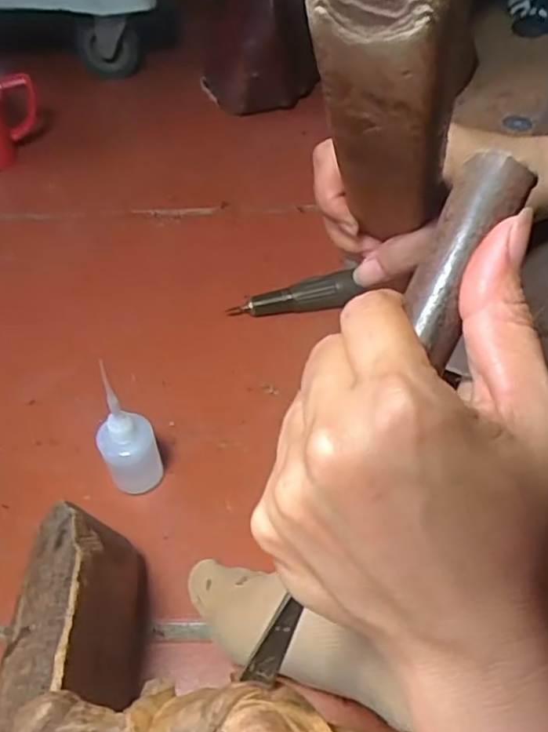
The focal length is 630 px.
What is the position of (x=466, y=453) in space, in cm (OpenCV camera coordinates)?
(4.8, 2.2, 15.7)

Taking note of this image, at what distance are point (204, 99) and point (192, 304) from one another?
0.36 m

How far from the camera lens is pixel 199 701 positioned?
0.20m

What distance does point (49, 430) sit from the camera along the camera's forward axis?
466mm

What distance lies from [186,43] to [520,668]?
793 mm

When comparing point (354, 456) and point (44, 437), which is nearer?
point (354, 456)

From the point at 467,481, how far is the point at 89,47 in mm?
795

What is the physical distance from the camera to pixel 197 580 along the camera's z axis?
366 millimetres

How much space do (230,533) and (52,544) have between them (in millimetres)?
141

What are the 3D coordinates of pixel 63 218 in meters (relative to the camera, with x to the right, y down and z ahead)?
(-0.217, -0.150, 0.649)

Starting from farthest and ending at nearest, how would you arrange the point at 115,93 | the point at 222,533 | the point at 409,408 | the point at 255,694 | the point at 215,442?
1. the point at 115,93
2. the point at 215,442
3. the point at 222,533
4. the point at 255,694
5. the point at 409,408

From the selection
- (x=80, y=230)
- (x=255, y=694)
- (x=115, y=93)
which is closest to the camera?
(x=255, y=694)

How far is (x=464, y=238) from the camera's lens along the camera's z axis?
0.19 metres

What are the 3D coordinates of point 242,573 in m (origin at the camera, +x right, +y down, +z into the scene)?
(-0.019, 0.126, 0.370)

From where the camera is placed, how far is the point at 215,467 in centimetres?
44.5

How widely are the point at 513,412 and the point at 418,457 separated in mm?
37

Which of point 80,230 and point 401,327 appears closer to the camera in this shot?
point 401,327

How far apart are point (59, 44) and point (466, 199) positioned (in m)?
0.74

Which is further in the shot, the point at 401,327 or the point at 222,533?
the point at 222,533

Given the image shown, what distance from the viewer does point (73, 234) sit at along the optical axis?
63.9cm

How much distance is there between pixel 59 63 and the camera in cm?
78.3

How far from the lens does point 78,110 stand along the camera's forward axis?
78.0cm

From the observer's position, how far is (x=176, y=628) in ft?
1.23
